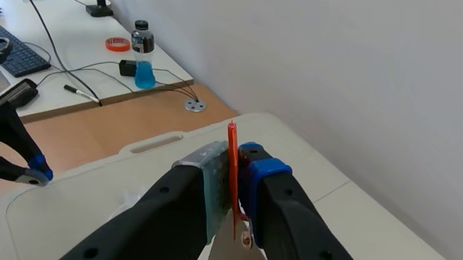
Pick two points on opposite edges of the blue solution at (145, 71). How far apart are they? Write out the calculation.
Real size ≈ 9.4 cm
Endpoints: (145, 61), (145, 88)
Size in pixels = 88 − 61 = 27 px
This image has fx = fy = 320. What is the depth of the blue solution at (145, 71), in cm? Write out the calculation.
Distance from the camera = focal length × real size / size in pixels = 320 × 9.4 / 27 = 111.4 cm
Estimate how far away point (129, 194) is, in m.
0.515
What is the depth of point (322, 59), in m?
0.768
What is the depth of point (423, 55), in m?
0.592
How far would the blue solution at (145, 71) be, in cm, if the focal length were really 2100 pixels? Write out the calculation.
Distance from the camera = focal length × real size / size in pixels = 2100 × 9.4 / 27 = 731.1 cm
